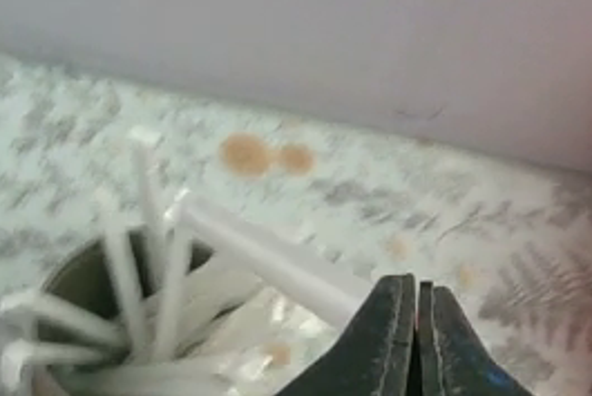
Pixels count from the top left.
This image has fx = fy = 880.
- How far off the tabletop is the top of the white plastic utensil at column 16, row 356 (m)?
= 0.171
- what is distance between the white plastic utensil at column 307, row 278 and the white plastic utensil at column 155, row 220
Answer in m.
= 0.096
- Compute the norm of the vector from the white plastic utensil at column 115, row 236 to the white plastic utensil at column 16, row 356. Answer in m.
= 0.077
